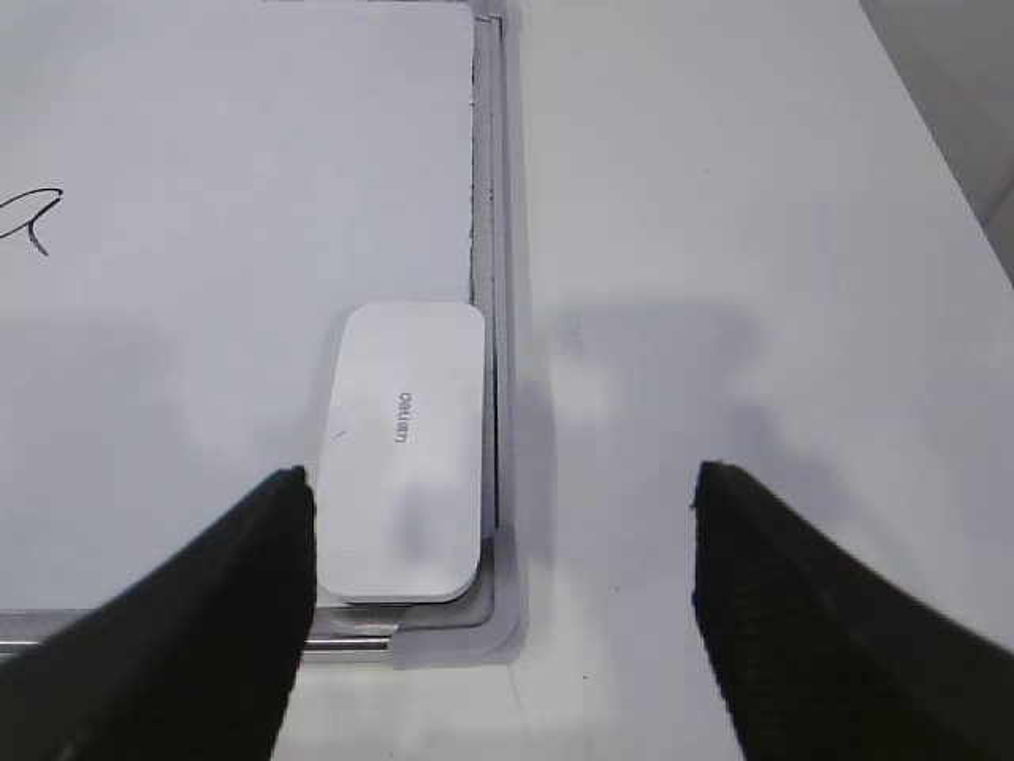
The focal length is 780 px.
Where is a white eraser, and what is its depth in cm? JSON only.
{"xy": [400, 482], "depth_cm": 28.6}
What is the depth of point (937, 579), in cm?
31.2
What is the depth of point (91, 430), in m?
0.334
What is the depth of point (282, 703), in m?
0.106
